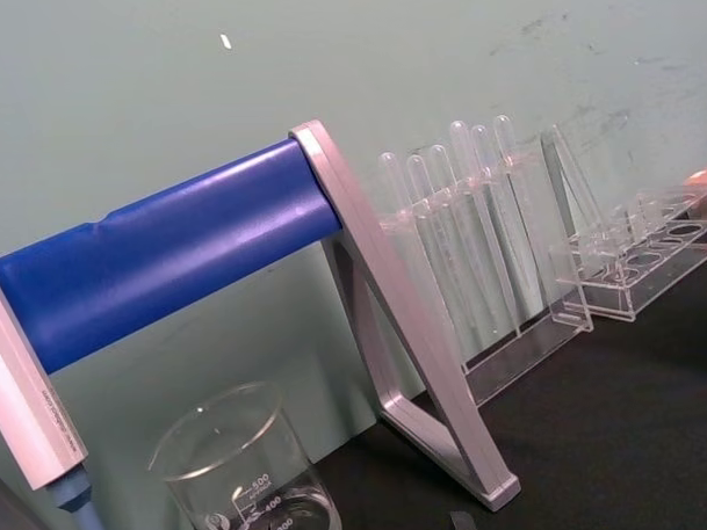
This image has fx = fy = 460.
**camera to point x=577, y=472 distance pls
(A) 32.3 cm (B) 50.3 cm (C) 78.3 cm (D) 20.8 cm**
(A) 32.3 cm

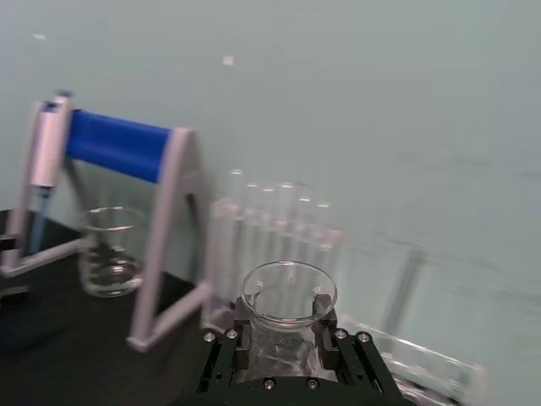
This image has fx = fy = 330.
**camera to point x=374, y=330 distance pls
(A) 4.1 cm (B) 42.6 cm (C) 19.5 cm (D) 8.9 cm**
(B) 42.6 cm

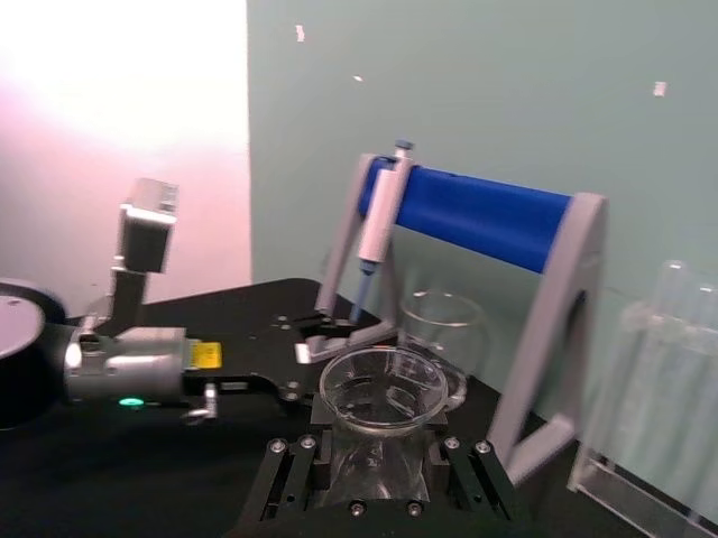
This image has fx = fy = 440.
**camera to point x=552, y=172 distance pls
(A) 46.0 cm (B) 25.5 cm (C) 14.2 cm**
(A) 46.0 cm

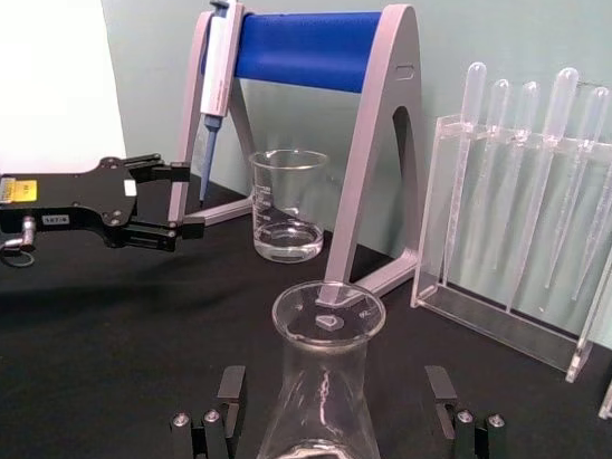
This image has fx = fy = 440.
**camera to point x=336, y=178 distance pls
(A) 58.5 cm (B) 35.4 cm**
(A) 58.5 cm

